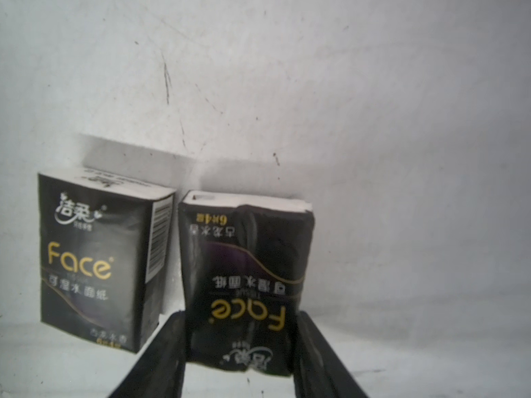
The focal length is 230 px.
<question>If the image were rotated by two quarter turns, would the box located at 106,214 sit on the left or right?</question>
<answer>right</answer>
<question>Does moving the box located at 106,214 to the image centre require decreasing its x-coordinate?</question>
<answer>no</answer>
